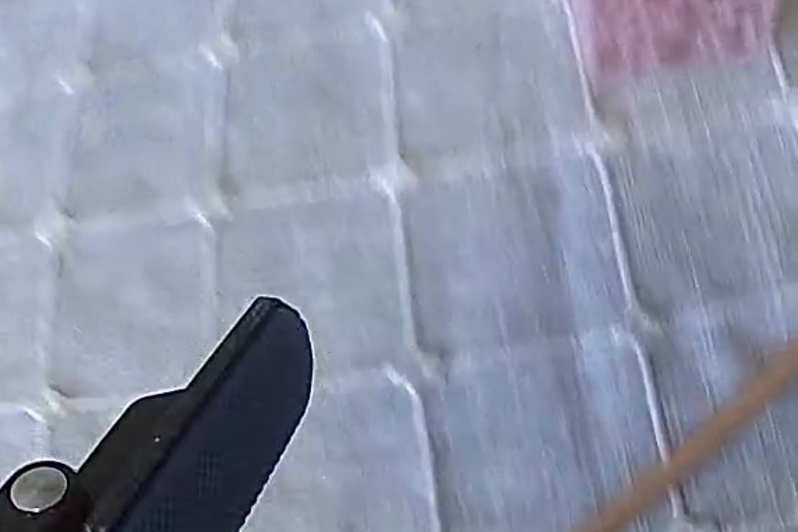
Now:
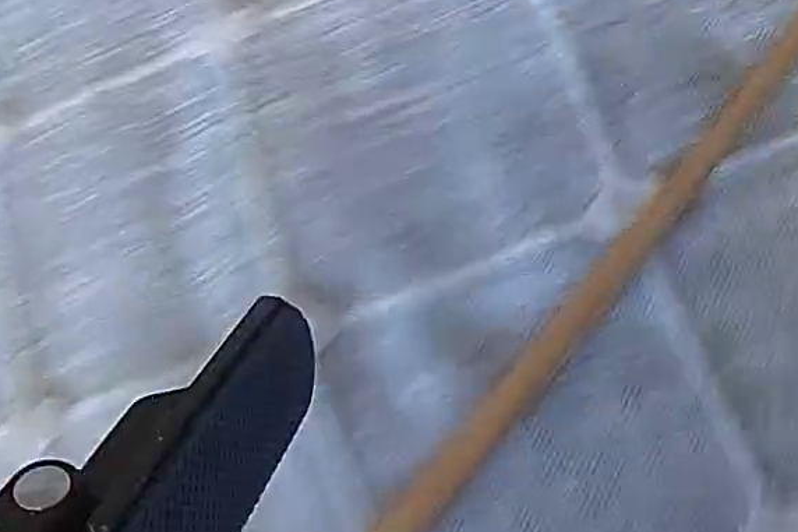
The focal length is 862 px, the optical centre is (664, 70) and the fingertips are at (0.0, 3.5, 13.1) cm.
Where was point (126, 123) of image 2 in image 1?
[521, 188]
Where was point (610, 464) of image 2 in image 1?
out of view
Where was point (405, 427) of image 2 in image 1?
[700, 392]
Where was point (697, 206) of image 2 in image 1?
out of view
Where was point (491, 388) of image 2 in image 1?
[756, 375]
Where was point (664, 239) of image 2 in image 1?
out of view
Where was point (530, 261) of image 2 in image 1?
[789, 303]
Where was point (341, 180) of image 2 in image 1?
[677, 243]
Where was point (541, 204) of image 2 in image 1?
out of view
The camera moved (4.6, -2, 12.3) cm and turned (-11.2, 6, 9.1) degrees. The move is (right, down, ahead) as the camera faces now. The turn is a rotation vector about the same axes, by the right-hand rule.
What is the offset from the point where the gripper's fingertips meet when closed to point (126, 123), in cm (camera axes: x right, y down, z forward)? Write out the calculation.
Match in image 1: (521, 188)
Lens distortion: too large to triangulate
Depth by eye ≈ 17.1 cm
Right of the camera ≈ -12.5 cm
Down from the camera ≈ 1.2 cm
Offset = (right, down, depth) - fingertips = (-12.5, 1.2, 17.1) - (0.0, 3.5, 13.1) = (-12.5, -2.3, 4.0) cm
Between the fingers? no
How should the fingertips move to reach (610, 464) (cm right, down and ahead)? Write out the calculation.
Match in image 1: out of view, so can't triangulate
Depth by eye ≈ 15.0 cm
Right of the camera ≈ -1.0 cm
Down from the camera ≈ 7.4 cm
Offset = (right, down, depth) - fingertips = (-1.0, 7.4, 15.0) - (0.0, 3.5, 13.1) = (-1.0, 3.9, 1.9) cm
Between the fingers? no
